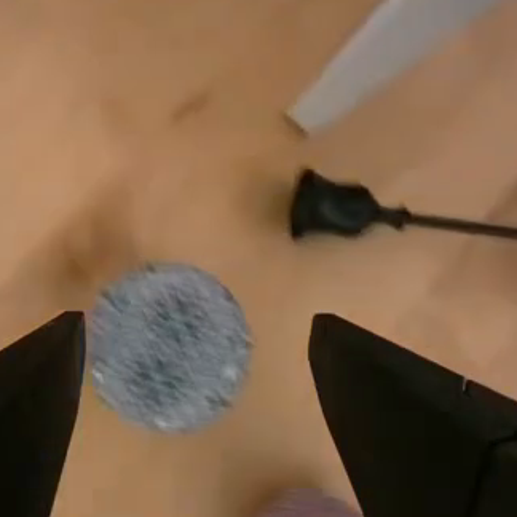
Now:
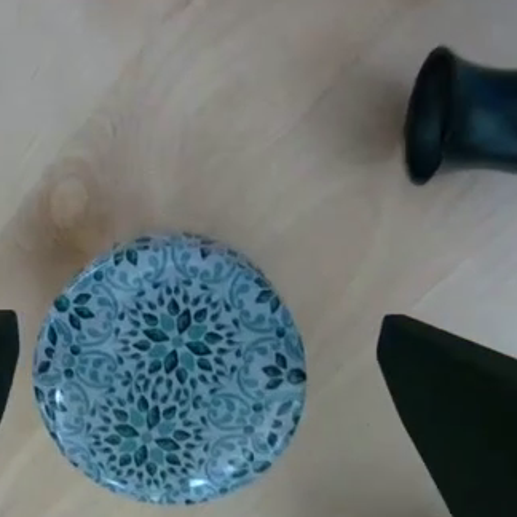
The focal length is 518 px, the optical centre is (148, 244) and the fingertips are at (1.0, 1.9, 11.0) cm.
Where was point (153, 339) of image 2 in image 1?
[163, 319]
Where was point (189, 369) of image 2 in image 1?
[184, 337]
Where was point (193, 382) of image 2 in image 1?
[187, 346]
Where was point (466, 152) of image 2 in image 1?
[319, 224]
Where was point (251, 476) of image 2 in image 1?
[218, 410]
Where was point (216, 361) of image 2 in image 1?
[199, 333]
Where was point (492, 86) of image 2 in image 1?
[331, 190]
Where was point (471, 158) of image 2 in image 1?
[322, 227]
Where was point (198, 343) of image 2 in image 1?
[189, 322]
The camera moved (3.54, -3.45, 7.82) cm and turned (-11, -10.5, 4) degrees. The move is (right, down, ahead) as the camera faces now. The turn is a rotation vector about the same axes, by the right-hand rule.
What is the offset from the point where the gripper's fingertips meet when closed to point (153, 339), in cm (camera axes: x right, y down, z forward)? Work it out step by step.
Match in image 1: (163, 319)
Lens distortion: small
With the camera's turn undone = (163, 319) rotated by (11, 10.5, -4) degrees = (261, 215)
Shift in y = 215 − 339 = -124 px
Pixels from centre = 215 − 244 = -29 px
Depth = (focal length × move down − pixels from centre × move ahead) / shift = (518 × (-3.45) − (-29) × 7.82) / (-124) = (-1787.1 − (-226.78)) / (-124) = -1560.32 / (-124) = 12.6 cm
Right of the camera = (x − centre x) × depth / focal length = (153 − 148) × 12.6 / 518 = 0.1 cm
Down from the camera = (y − centre y) × depth / focal length = (339 − 244) × 12.6 / 518 = 2.3 cm
Offset = (right, down, depth) − fingertips = (0.1, 2.3, 12.6) − (1.0, 1.9, 11.0) = (-0.9, 0.4, 1.6) cm
Is that point where the fingertips would close? maybe
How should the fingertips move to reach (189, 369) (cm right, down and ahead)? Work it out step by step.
Match in image 1: (184, 337)
Lens distortion: small
With the camera's turn undone = (184, 337) rotated by (11, 10.5, -4) degrees = (284, 232)
Shift in y = 232 − 369 = -137 px
Pixels from centre = 232 − 244 = -12 px
Depth = (focal length × move down − pixels from centre × move ahead) / shift = (518 × (-3.45) − (-12) × 7.82) / (-137) = (-1787.1 − (-93.84)) / (-137) = -1693.26 / (-137) = 12.4 cm
Right of the camera = (x − centre x) × depth / focal length = (189 − 148) × 12.4 / 518 = 1.0 cm
Down from the camera = (y − centre y) × depth / focal length = (369 − 244) × 12.4 / 518 = 3.0 cm
Offset = (right, down, depth) − fingertips = (1.0, 3.0, 12.4) − (1.0, 1.9, 11.0) = (0.0, 1.1, 1.4) cm
Is that point where the fingertips would close? maybe
